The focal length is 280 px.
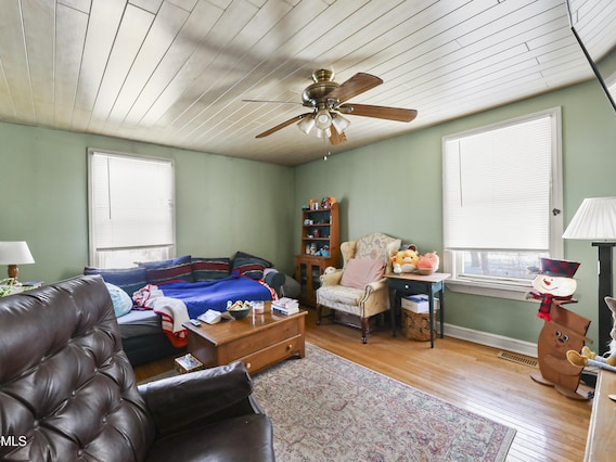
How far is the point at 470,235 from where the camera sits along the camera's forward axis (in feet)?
10.6

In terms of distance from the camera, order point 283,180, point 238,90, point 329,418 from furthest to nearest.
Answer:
1. point 283,180
2. point 238,90
3. point 329,418

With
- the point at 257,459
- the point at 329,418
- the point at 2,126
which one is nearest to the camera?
the point at 257,459

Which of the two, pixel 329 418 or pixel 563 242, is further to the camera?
pixel 563 242

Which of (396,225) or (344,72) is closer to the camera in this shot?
(344,72)

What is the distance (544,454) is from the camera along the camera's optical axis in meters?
1.62

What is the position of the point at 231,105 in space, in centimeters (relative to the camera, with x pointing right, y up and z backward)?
(-73, 119, -263)

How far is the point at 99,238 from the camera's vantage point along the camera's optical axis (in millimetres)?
3332

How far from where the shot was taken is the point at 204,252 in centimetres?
425

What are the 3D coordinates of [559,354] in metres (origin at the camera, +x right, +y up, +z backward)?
(1.88, -0.93, -2.23)

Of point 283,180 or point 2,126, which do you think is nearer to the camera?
point 2,126

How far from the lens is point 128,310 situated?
2.75 meters

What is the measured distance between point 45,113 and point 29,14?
1.63 meters

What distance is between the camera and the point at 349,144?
13.4 ft

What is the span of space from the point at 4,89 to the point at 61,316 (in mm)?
2456

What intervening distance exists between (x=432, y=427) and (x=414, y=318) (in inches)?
56.5

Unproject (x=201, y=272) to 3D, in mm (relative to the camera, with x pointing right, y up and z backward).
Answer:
(-1507, -586, -3868)

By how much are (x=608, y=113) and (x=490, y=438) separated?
266 cm

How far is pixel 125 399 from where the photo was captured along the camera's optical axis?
3.67 ft

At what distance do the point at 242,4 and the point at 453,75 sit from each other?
170 centimetres

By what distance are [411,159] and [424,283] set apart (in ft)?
5.20

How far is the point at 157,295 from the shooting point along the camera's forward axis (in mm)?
3056

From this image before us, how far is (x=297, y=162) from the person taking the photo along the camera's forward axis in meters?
5.01
